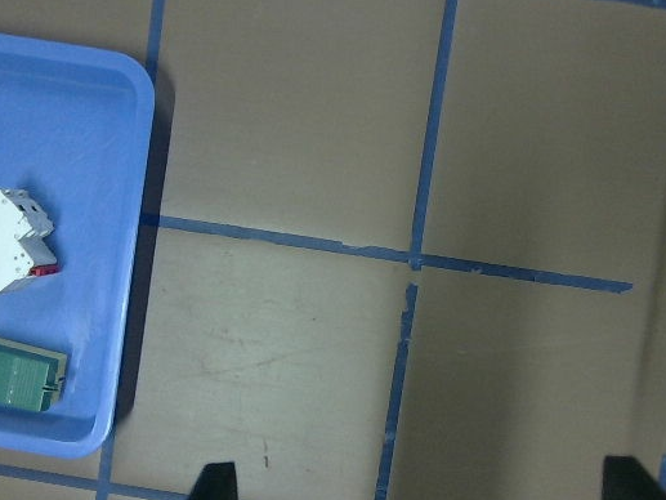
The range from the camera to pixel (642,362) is 19.5 inches.
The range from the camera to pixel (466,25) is 19.4 inches.
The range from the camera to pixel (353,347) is 20.1 inches.
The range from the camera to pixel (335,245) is 20.0 inches.
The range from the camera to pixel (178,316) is 20.5 inches.
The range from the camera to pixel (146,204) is 20.3 inches.
